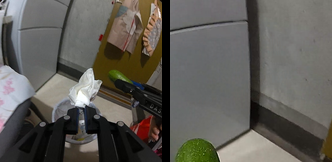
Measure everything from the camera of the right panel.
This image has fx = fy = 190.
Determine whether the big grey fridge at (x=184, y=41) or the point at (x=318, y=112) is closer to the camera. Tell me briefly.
The big grey fridge at (x=184, y=41), I think.
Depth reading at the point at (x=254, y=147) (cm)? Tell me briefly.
The camera is 93.2 cm from the point at (x=254, y=147).
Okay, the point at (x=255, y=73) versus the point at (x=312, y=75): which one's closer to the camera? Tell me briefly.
The point at (x=312, y=75), it seems.
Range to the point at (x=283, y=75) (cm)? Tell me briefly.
91.4 cm, roughly.
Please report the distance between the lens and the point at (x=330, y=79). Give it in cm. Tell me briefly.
The depth is 74.6 cm.
